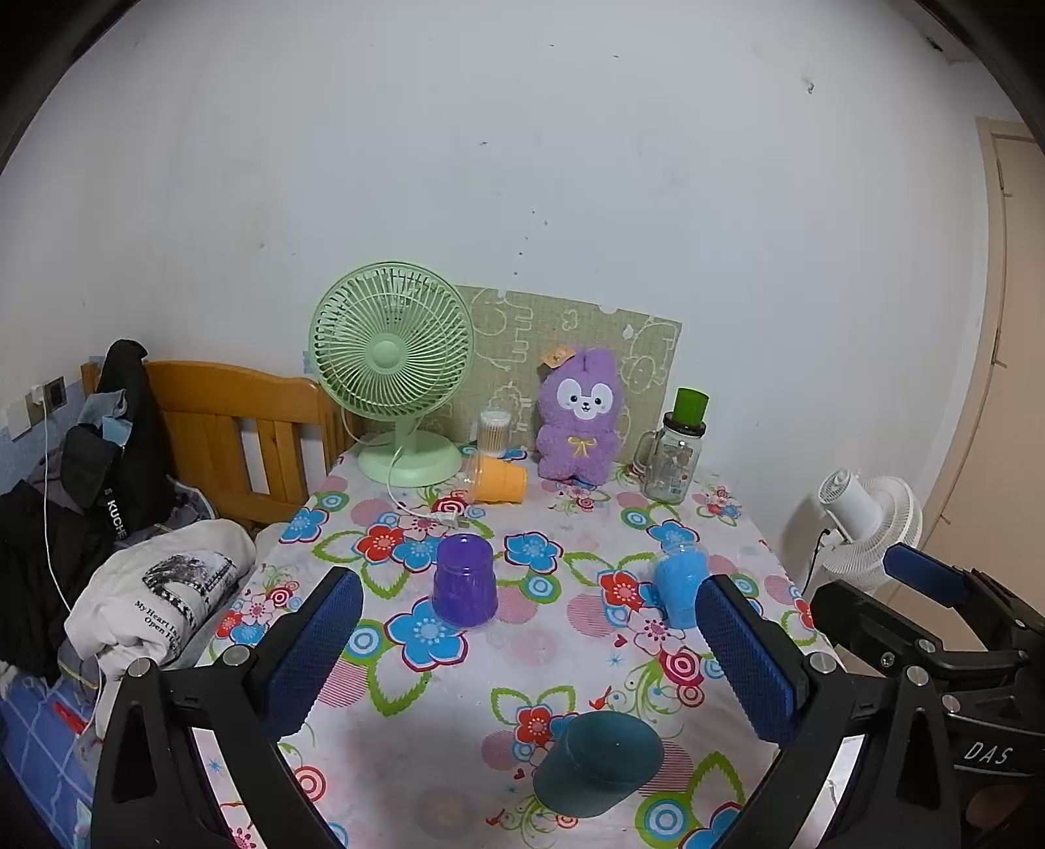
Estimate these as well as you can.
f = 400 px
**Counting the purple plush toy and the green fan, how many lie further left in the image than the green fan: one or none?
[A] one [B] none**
B

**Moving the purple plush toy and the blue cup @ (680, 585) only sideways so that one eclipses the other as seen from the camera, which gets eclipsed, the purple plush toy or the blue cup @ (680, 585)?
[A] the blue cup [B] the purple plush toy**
B

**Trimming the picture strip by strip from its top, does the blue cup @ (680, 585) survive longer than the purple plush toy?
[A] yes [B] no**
A

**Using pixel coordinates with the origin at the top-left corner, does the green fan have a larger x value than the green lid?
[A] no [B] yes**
A

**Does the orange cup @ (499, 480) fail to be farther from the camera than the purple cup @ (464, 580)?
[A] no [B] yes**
A

